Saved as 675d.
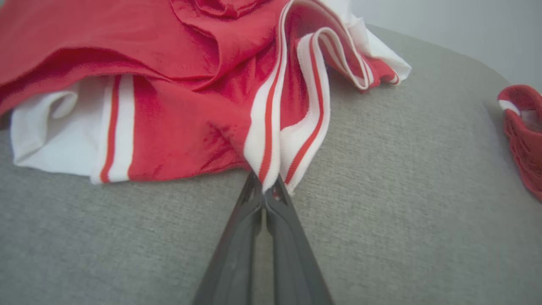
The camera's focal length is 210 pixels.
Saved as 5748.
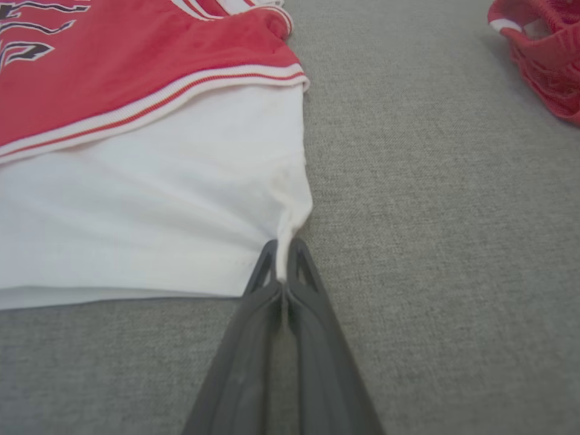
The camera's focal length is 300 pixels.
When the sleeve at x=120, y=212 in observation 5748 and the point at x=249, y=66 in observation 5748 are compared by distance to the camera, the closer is the sleeve at x=120, y=212 in observation 5748.
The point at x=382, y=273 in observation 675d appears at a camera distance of 9.6cm.
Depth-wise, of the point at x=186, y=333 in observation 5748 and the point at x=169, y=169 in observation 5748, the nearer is the point at x=186, y=333 in observation 5748.
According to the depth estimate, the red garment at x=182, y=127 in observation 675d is 11.6cm from the camera.
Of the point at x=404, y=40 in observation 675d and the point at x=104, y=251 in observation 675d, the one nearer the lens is the point at x=104, y=251 in observation 675d.
